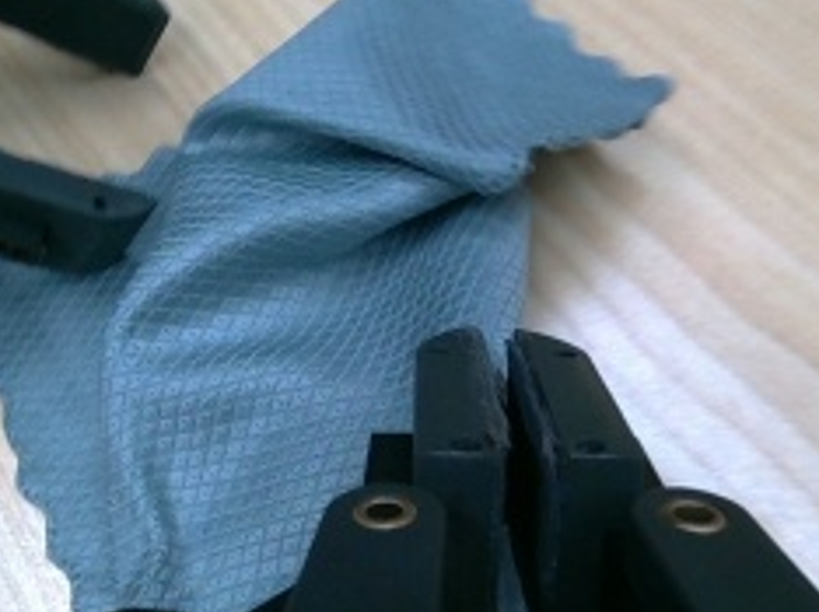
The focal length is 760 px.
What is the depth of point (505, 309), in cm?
12.8
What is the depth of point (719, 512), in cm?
7.1
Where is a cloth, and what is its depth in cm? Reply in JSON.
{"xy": [201, 372], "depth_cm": 12.8}
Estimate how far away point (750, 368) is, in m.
0.151
